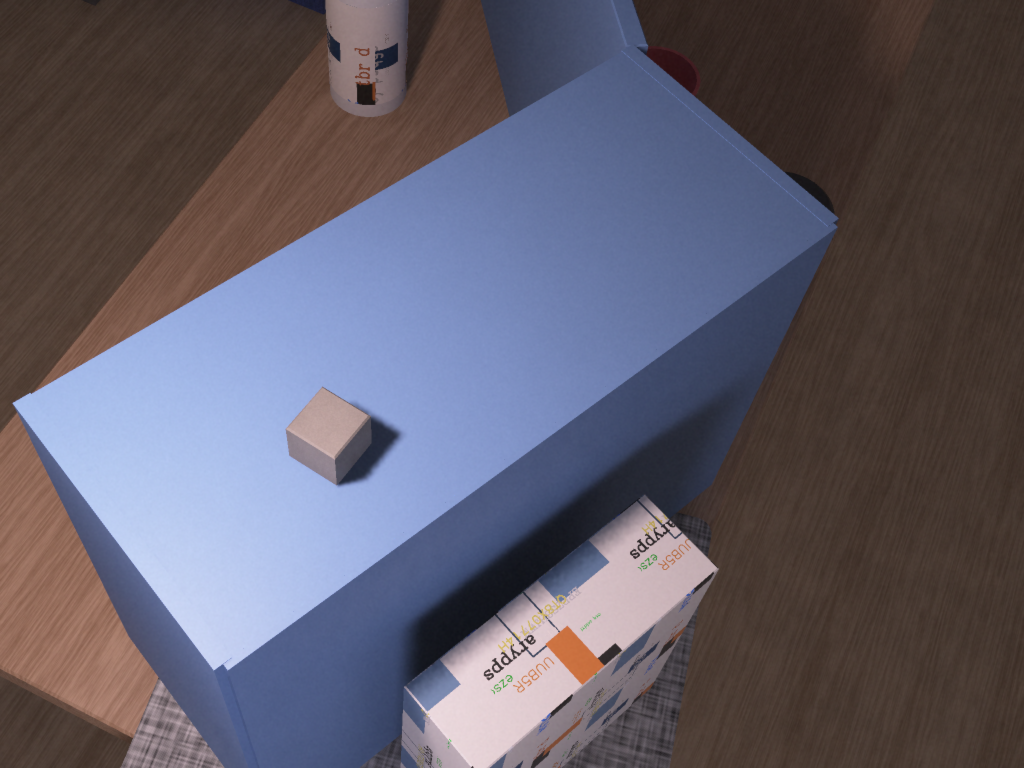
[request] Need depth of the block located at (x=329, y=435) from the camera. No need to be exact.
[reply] ~0.6 m
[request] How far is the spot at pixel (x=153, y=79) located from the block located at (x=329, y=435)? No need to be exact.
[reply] ~2.0 m
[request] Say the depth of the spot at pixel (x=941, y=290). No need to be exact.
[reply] ~2.3 m
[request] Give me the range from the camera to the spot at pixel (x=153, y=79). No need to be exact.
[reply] ~2.4 m
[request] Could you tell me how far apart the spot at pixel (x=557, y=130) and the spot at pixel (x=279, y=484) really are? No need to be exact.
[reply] ~0.3 m
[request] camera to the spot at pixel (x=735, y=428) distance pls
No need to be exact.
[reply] ~0.9 m
